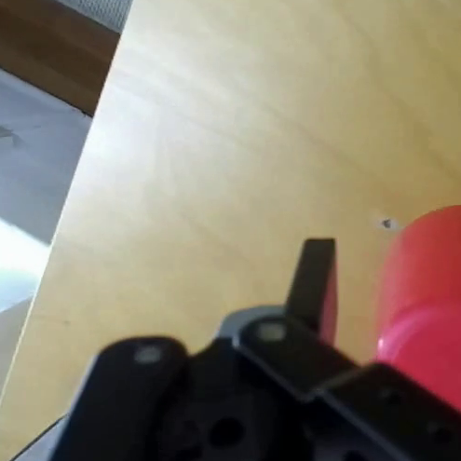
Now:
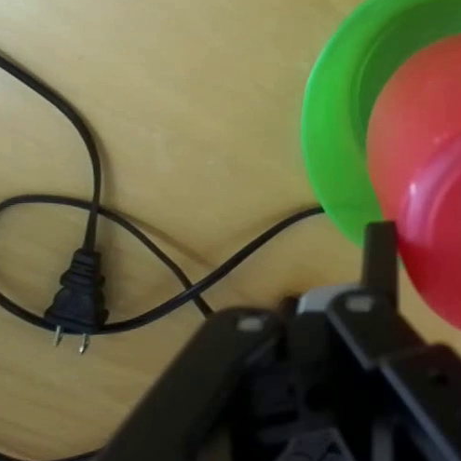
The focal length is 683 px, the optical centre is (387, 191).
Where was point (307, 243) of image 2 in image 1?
out of view
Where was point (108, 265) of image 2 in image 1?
out of view
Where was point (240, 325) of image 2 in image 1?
on the gripper
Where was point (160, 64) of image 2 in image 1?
out of view
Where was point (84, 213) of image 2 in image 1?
out of view
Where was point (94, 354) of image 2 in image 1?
out of view
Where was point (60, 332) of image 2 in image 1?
out of view
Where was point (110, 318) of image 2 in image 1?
out of view
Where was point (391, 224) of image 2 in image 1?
on the gripper
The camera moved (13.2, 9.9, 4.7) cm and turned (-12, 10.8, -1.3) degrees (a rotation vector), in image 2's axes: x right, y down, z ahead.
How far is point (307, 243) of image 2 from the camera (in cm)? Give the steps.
In image 1: out of view, so can't triangulate
Depth ~ 31.7 cm
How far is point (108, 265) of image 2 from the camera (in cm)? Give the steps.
In image 1: out of view, so can't triangulate
Depth ~ 31.8 cm
